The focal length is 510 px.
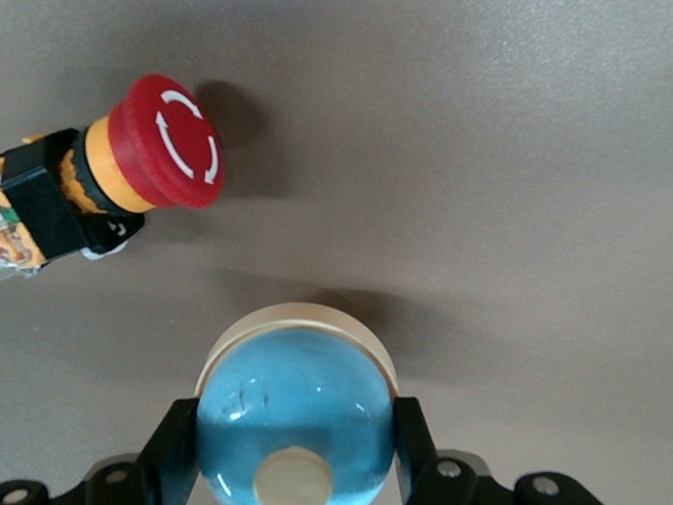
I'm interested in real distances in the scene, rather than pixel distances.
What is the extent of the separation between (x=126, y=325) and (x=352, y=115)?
11.4 centimetres

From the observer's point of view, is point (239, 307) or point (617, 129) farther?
point (239, 307)

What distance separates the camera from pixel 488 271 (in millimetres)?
167

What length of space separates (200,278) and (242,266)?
1.6 centimetres

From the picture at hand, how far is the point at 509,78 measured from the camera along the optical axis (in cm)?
14.2

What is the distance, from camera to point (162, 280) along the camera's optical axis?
180 millimetres

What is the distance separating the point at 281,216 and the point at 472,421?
0.104 metres

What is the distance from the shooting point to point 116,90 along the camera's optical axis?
0.505 ft

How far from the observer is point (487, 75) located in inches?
5.62

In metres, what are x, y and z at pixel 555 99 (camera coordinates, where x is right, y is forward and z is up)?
(0.062, 0.143, 0.044)

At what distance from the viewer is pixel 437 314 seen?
0.574 ft

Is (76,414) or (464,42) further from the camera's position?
(76,414)

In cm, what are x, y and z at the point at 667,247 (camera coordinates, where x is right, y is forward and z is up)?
(10.2, 15.8, 0.2)

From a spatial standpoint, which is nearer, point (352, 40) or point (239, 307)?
point (352, 40)

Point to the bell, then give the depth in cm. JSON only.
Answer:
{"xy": [297, 412], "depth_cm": 13.3}

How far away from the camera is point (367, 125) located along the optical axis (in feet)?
0.497

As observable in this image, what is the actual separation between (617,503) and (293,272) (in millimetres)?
155

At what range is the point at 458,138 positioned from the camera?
151 millimetres
